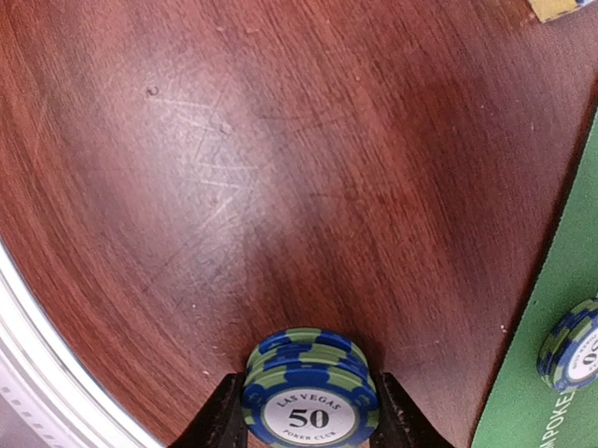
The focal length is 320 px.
- Distance of the spot at x=283, y=178 from the lens? Tell me briefly.
- The estimated depth of the spot at x=283, y=178 from the camera is 3.0 inches.
- Distance of the spot at x=194, y=116 from the lens? Tell me briefly.
- The estimated depth of the spot at x=194, y=116 from the camera is 2.9 inches.
- Distance of the spot at x=376, y=325 from the lens? Tell me briefly.
- The estimated depth of the spot at x=376, y=325 from the camera is 3.5 inches.
- Distance of the spot at x=212, y=24 from the lens? Tell me briefly.
- The estimated depth of the spot at x=212, y=24 from the camera is 2.6 inches.
- Distance of the spot at x=522, y=168 from the lens? Tell me briefly.
- The estimated depth of the spot at x=522, y=168 from the camera is 2.8 inches.
- Distance of the spot at x=461, y=270 from the lens? Tell me briefly.
- The estimated depth of the spot at x=461, y=270 from the camera is 3.2 inches.
- Is the camera more than 6 inches away from the spot at x=213, y=60? (Y/N)
- N
